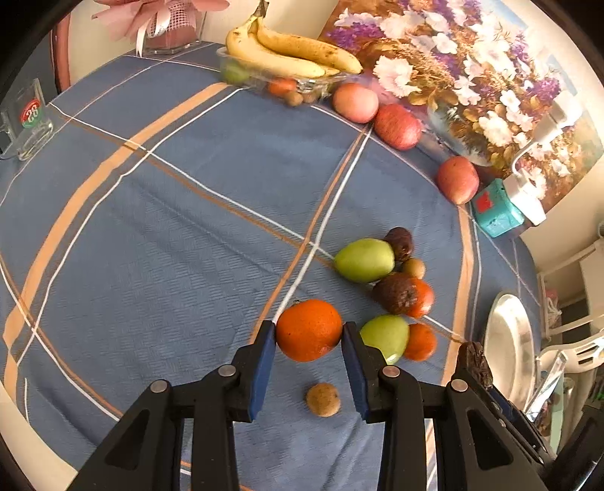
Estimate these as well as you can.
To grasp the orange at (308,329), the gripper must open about 34 millimetres.
